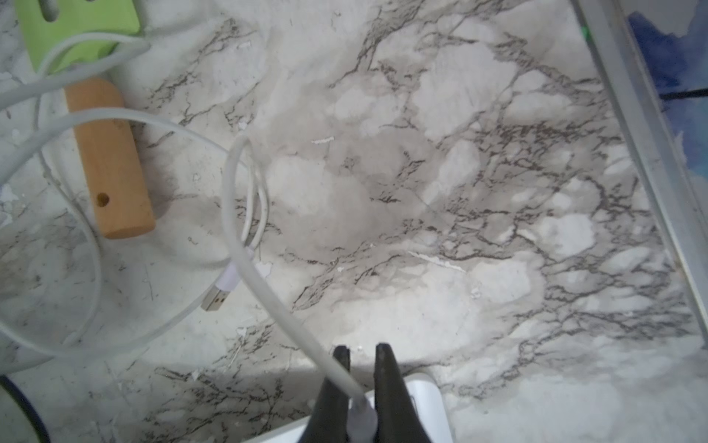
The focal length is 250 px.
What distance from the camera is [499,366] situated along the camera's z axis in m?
0.140

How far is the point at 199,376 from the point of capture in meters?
0.150

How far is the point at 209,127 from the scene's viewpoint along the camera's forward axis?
145mm

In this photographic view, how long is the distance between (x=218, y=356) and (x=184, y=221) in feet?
0.256

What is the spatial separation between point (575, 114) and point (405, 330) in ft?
0.479

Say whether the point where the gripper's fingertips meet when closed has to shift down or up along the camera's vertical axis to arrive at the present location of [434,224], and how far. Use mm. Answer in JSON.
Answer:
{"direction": "up", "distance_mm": 48}

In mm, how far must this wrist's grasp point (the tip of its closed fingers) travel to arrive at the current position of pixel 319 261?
61

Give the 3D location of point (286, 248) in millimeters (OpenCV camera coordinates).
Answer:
(-41, 16, 145)

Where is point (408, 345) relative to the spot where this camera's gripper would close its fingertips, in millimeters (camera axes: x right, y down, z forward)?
(30, 17, 48)

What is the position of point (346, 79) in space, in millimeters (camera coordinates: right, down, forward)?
(-5, -74, 141)

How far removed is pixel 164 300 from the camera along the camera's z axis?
0.150 meters

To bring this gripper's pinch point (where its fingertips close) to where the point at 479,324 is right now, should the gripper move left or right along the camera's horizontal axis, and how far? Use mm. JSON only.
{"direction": "right", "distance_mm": 70}

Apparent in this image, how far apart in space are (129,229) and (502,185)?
0.654ft

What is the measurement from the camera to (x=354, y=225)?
14.3cm

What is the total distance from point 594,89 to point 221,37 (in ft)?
0.692

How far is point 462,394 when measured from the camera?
0.463ft

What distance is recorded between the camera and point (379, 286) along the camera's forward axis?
14.3 centimetres

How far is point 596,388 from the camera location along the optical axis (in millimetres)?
138

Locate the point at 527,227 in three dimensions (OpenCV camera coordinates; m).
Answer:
(0.096, 0.004, 0.138)

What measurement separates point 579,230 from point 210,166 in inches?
8.38

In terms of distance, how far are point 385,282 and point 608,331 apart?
0.413 ft

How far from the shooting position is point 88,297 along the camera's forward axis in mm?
153
